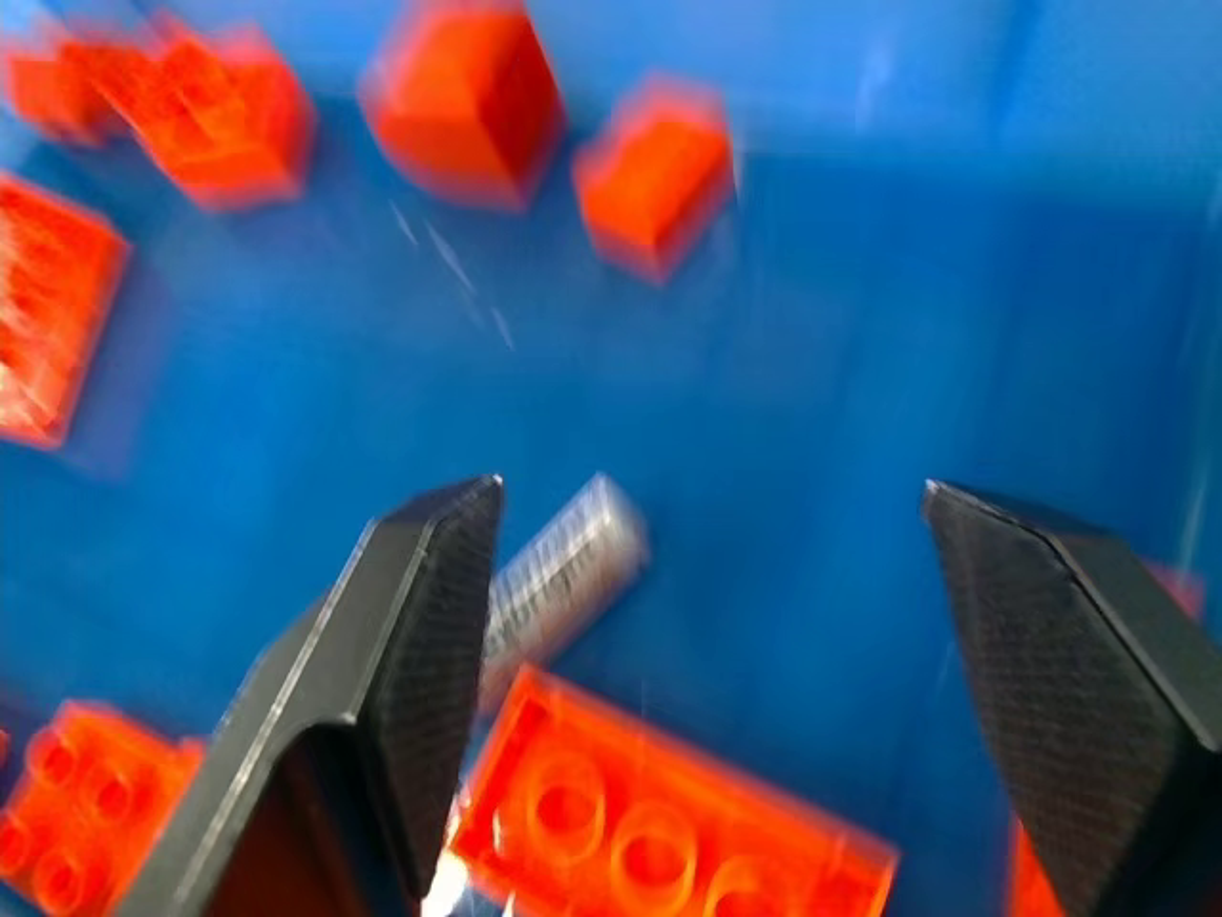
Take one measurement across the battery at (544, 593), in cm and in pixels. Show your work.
Actual size ≈ 1.9 cm
Opposite edges: (509, 559), (580, 629)
Size in pixels = √((580 - 509)² + (629 - 559)²) = 100 px
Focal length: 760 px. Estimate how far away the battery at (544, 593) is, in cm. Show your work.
Distance from the camera = focal length · actual size / size in pixels = 760 · 1.9 / 100 = 14.4 cm
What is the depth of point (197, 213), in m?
0.203
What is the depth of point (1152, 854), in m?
0.061
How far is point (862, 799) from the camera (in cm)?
11.5
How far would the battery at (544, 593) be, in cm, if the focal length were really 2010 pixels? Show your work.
Distance from the camera = focal length · actual size / size in pixels = 2010 · 1.9 / 100 = 38.2 cm
